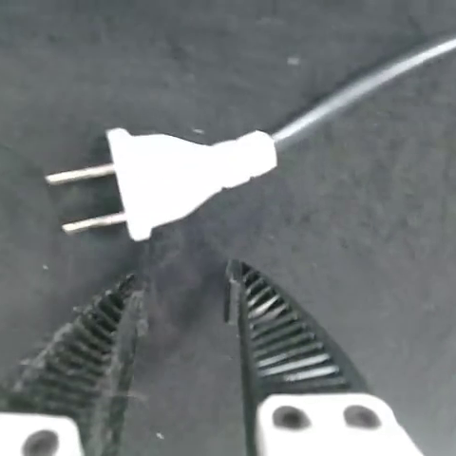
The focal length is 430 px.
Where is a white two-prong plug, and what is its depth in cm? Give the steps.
Pixel: (168, 175)
Endpoints: (140, 135), (185, 215)
Size in pixels = √((185 − 140)² + (215 − 135)²) = 92 px
True size ≈ 2.3 cm
Distance = focal length × true size / size in pixels = 430 × 2.3 / 92 = 10.7 cm
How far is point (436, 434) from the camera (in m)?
0.216
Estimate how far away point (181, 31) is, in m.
0.094
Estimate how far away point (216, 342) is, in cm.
13.9
